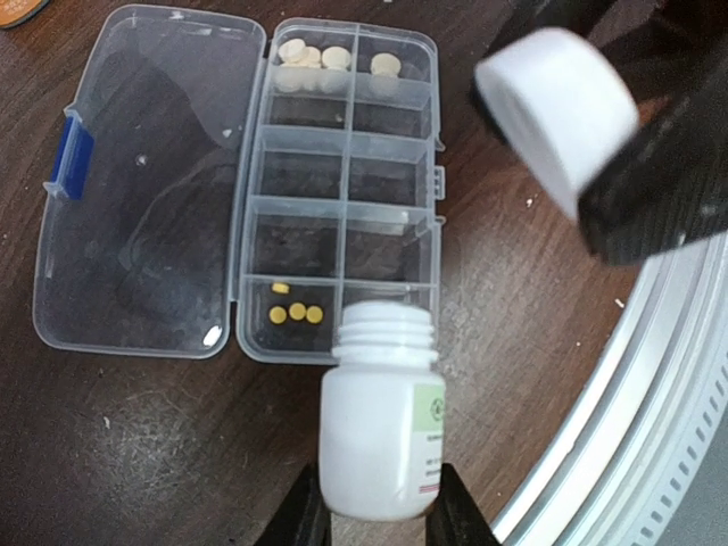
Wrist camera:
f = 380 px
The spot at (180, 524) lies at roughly 118 millimetres from the camera.
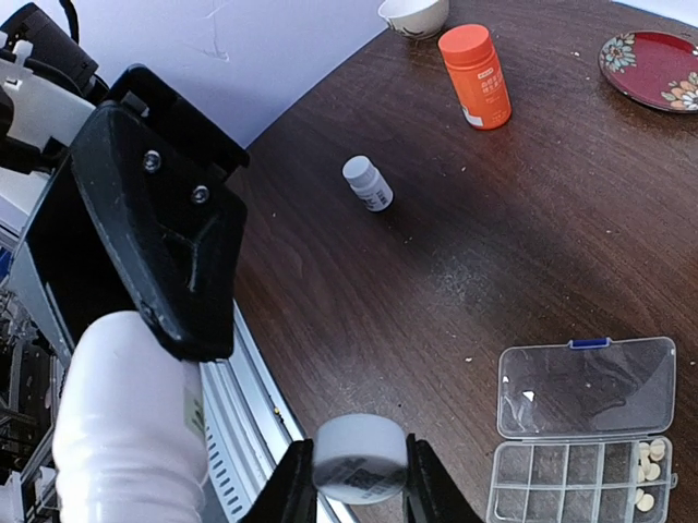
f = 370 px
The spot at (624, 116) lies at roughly 296 millimetres from the camera.
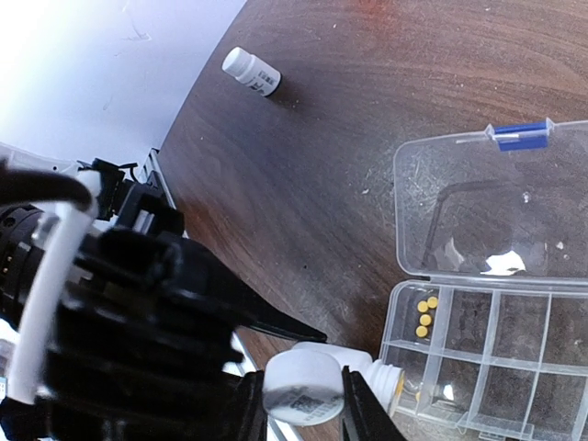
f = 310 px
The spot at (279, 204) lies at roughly 255 millimetres from the camera.
